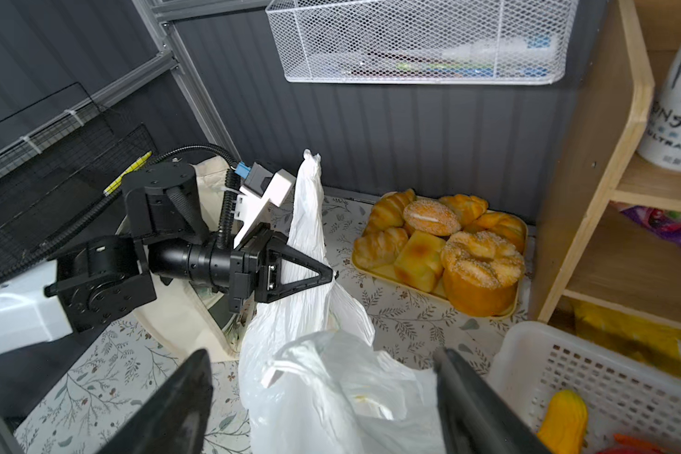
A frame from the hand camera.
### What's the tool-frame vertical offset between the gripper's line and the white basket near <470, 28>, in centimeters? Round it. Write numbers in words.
Up eight centimetres

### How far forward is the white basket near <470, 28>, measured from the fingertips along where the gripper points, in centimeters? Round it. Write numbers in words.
Thirty-three centimetres

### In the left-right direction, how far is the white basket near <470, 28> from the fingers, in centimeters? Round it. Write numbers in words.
Right seventeen centimetres

